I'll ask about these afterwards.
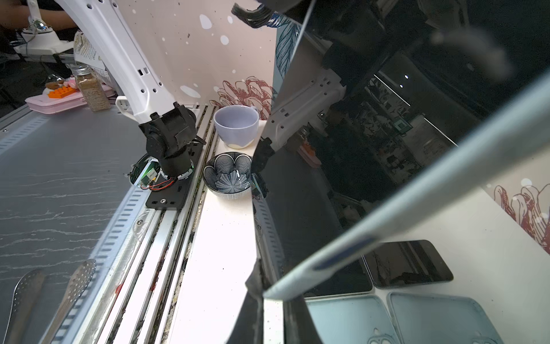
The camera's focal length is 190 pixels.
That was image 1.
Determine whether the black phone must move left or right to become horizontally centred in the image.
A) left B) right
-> A
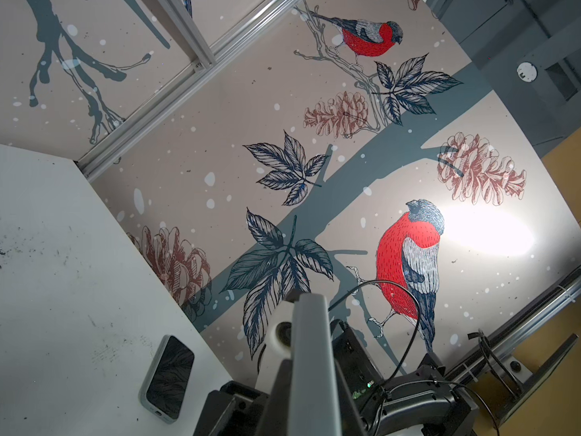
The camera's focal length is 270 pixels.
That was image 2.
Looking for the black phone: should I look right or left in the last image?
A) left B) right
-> A
